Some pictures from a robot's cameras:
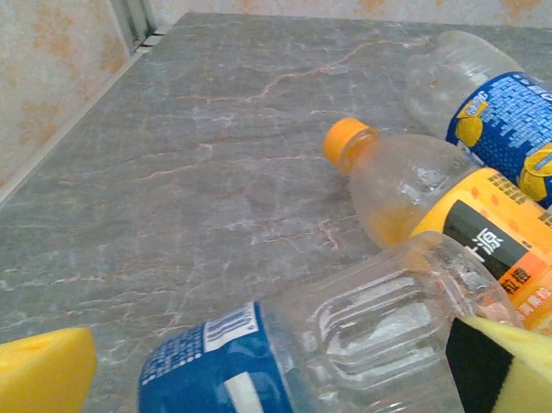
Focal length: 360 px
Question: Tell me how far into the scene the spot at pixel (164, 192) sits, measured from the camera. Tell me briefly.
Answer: Roughly 24.6 cm from the viewpoint.

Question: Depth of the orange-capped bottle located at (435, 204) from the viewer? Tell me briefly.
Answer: Maybe 15.7 cm.

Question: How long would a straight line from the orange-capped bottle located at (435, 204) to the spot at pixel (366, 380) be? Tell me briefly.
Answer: Best guess: 8.5 cm.

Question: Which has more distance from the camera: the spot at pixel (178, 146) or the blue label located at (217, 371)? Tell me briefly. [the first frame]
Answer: Farther: the spot at pixel (178, 146)

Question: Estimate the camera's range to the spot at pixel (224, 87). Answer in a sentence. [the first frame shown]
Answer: The depth is 32.8 cm.

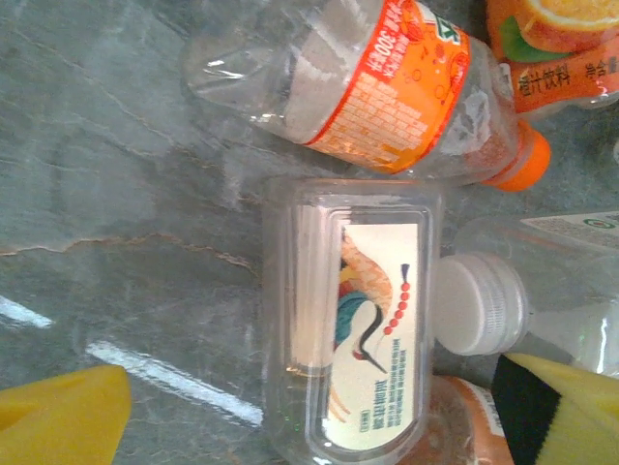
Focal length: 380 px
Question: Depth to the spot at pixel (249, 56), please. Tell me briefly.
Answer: Depth: 10.5 cm.

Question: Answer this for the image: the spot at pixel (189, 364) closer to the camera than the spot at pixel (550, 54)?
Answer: no

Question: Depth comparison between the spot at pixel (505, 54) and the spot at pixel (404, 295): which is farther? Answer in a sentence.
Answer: That's the spot at pixel (505, 54).

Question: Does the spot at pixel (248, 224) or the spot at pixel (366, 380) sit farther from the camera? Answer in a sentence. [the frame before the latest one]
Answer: It would be the spot at pixel (248, 224).

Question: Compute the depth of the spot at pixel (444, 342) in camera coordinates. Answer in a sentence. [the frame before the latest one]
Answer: The spot at pixel (444, 342) sits about 10.6 cm away.

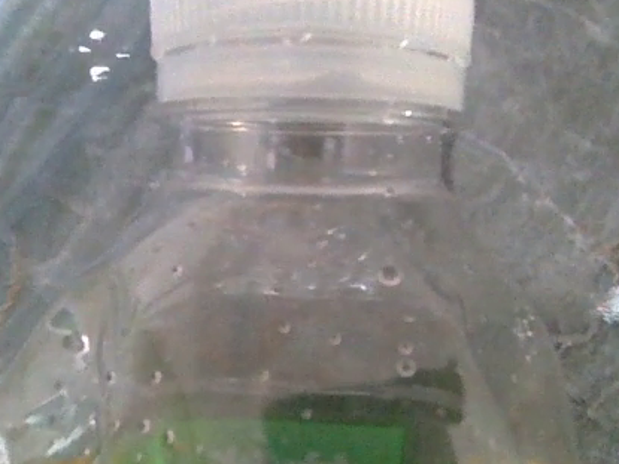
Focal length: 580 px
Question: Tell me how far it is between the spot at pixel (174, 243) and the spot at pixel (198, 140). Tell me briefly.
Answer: Somewhere around 1.6 cm.

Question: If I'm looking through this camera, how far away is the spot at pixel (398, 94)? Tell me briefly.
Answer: Estimated at 8.0 cm.

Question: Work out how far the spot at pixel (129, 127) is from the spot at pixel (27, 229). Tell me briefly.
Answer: 2.6 cm

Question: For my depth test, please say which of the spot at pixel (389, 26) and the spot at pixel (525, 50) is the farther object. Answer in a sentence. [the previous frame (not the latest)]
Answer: The spot at pixel (525, 50) is further away.

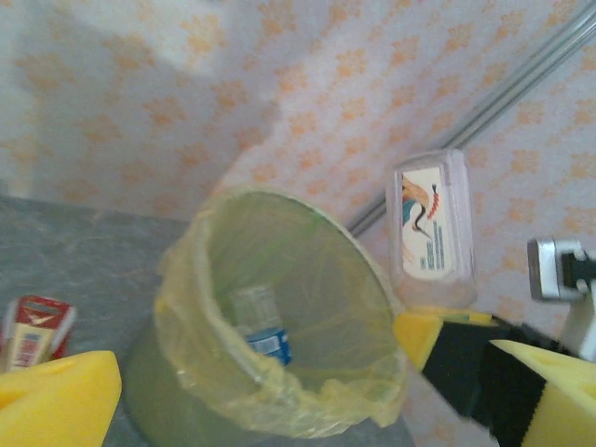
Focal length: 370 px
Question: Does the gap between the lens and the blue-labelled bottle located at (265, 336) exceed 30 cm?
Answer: yes

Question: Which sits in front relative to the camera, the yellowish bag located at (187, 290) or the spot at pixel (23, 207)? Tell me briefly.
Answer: Should be the yellowish bag located at (187, 290).

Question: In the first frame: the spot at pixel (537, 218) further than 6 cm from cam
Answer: yes

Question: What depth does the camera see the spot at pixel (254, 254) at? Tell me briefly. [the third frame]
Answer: Around 8.5 cm.

